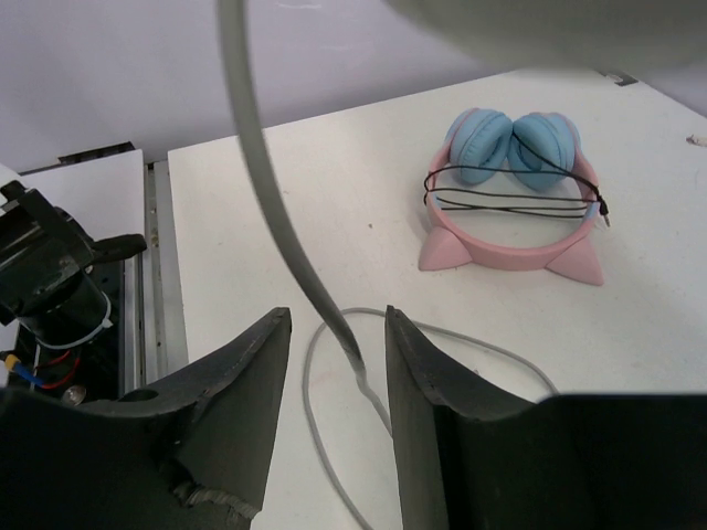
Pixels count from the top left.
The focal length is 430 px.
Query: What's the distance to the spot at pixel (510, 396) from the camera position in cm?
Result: 7.7
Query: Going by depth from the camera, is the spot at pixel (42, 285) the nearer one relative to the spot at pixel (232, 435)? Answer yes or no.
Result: no
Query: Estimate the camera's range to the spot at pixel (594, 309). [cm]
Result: 38.8
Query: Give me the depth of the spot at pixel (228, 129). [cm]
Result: 63.9
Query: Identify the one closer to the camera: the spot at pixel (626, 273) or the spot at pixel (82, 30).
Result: spot at pixel (626, 273)
